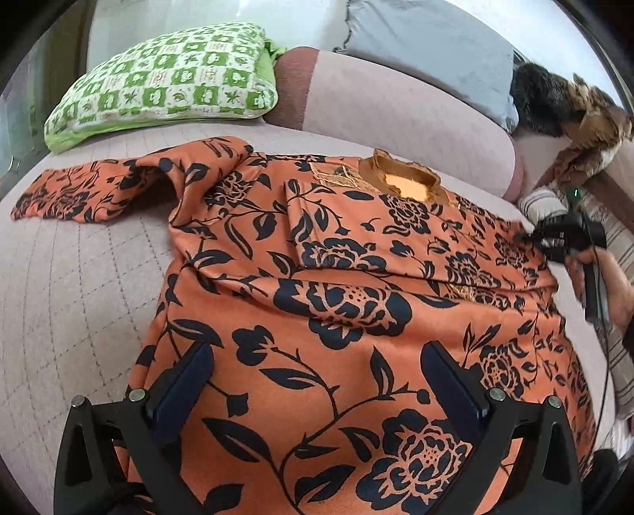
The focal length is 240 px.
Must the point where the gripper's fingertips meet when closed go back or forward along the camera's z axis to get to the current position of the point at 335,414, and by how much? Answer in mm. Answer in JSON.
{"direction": "back", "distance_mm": 21}

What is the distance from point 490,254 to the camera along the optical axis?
26.5cm

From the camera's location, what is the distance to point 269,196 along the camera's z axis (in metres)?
0.229

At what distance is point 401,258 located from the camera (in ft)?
0.668

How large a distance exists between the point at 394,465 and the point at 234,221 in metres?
0.202

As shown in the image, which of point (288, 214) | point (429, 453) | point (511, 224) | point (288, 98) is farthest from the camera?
point (288, 98)

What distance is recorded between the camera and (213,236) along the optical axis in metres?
0.158

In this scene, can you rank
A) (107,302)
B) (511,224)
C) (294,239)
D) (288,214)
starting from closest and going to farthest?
(107,302) < (294,239) < (288,214) < (511,224)

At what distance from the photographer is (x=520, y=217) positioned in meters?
0.481

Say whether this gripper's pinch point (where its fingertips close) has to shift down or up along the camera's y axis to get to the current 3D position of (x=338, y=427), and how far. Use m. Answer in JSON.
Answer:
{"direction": "down", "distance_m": 0.043}

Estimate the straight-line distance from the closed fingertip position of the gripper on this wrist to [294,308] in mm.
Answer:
19

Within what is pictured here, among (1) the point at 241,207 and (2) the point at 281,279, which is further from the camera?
(1) the point at 241,207

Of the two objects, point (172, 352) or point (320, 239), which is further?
point (320, 239)

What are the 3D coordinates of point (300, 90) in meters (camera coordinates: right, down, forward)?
(-0.033, -0.393, 0.420)

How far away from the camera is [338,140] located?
17.89 inches

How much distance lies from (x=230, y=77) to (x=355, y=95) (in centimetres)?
27.2

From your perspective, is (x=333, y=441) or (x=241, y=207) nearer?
(x=333, y=441)

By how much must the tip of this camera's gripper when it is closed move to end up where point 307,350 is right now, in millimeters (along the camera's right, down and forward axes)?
(-5, 10, 4)

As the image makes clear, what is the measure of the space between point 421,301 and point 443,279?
0.075 metres

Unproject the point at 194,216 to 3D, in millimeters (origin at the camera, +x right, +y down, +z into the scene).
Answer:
(-86, -39, 154)

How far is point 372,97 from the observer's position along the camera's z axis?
0.430m

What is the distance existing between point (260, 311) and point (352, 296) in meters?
0.054

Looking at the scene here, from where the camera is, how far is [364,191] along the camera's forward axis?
0.867ft

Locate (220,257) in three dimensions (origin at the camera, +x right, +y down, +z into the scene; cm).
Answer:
(-6.0, -0.9, 14.4)

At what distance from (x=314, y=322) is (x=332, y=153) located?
0.321 metres

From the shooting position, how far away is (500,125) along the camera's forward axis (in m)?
0.510

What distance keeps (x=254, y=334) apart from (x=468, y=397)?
0.112 meters
